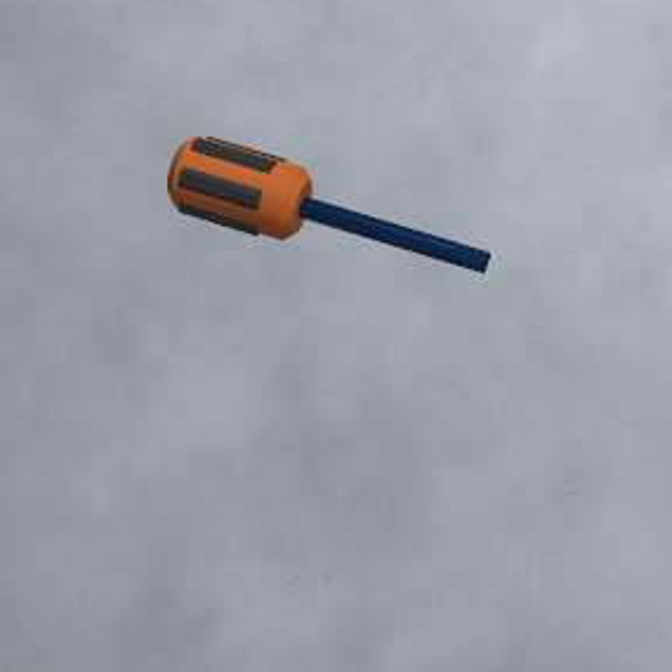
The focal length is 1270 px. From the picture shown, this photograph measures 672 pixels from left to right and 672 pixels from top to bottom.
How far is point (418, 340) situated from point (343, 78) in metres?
0.088

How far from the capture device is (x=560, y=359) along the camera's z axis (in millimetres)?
374

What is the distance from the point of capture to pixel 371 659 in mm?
366

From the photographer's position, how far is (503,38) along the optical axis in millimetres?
394

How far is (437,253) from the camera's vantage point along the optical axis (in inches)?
14.53

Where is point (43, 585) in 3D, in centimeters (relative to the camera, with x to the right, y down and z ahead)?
(-8.7, 7.4, 38.3)

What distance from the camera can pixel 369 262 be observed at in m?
0.387

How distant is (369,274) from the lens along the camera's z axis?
38.6 cm

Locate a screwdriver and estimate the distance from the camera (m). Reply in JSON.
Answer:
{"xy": [284, 201], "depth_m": 0.370}

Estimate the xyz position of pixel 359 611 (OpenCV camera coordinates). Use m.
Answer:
(0.007, 0.079, 0.369)

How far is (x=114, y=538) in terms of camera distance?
1.256 ft

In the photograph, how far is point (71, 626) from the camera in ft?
1.247
